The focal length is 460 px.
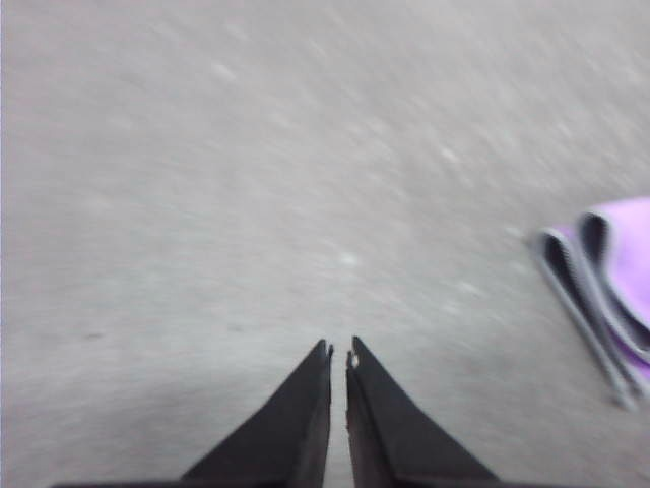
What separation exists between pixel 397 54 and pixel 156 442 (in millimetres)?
437

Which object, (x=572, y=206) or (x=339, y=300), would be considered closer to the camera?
(x=339, y=300)

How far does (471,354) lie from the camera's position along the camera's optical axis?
10.44 inches

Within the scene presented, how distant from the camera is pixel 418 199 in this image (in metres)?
0.35

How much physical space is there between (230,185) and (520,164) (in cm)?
24.0

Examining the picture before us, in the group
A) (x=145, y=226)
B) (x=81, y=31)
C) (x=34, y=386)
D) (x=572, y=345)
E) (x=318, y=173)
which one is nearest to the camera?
(x=34, y=386)

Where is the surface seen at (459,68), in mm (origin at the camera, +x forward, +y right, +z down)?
(492, 129, -185)

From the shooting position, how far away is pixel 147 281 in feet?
0.91

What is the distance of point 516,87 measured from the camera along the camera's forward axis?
0.48 metres

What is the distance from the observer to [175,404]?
23.0 cm

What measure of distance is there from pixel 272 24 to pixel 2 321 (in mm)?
406

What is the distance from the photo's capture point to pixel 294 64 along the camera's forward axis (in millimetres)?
466

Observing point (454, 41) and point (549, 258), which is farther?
point (454, 41)

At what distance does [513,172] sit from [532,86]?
0.505 feet

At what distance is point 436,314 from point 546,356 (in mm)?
66

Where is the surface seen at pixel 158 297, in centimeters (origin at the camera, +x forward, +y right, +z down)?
(27.1, -10.5, 3.2)

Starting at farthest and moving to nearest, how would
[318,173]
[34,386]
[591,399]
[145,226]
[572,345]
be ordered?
[318,173], [145,226], [572,345], [591,399], [34,386]

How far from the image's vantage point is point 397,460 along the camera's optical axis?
73 millimetres

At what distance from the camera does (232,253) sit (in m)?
0.30

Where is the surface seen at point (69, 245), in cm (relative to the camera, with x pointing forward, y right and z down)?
(28.9, -16.7, 0.1)

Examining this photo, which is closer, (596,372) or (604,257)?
(596,372)

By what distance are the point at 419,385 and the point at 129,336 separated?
6.30 inches

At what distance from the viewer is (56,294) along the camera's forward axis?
10.44 inches
